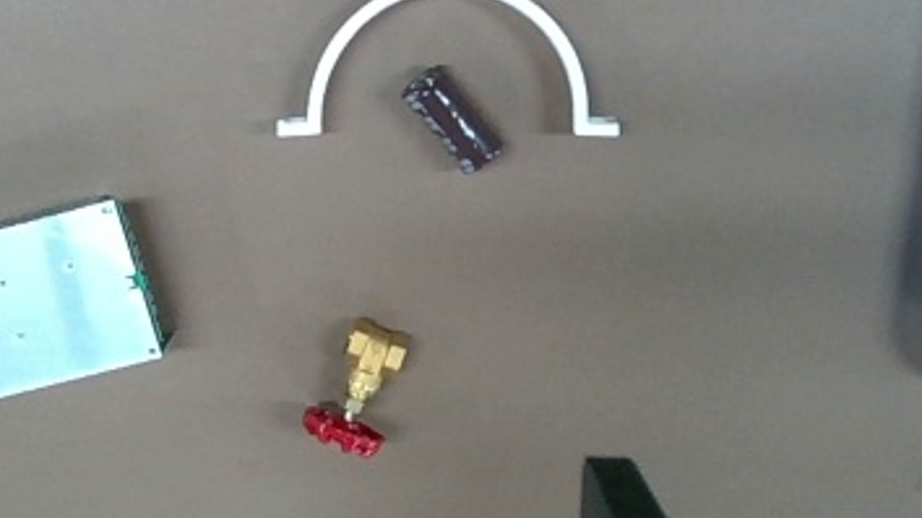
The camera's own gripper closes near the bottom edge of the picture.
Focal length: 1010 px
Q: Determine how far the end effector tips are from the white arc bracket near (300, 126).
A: The fingertips are 42.6 cm from the white arc bracket near (300, 126).
